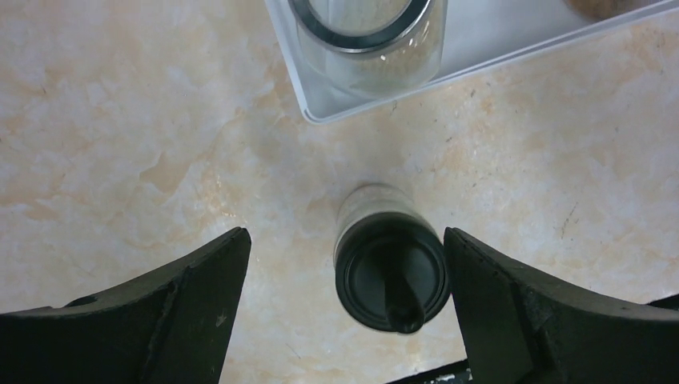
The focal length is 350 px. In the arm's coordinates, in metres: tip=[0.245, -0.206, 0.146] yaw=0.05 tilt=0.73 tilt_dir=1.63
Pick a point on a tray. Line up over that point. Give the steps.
Tray: pixel (498, 30)
Spot straight below the gripper: (345, 192)
Offset right in the picture ≈ 0.112 m
Offset up in the picture ≈ 0.125 m
Picture right, in the arm's axes = (cos(yaw), sin(yaw)) = (cos(0.05), sin(0.05)) = (0.999, 0.050)
Picture up, in the arm's axes = (-sin(yaw), cos(yaw)) = (-0.050, 0.999)
Move = offset right × picture right + offset up × picture up = 0.112 × (0.999, 0.050) + 0.125 × (-0.050, 0.999) = (0.106, 0.130) m
Target = tip + move = (0.245, -0.206) + (0.106, 0.130) = (0.351, -0.076) m
Distance to move = √(0.106² + 0.130²) = 0.168 m
Lined up before moving (within 0.02 m)? 0.168 ≥ 0.02, so no
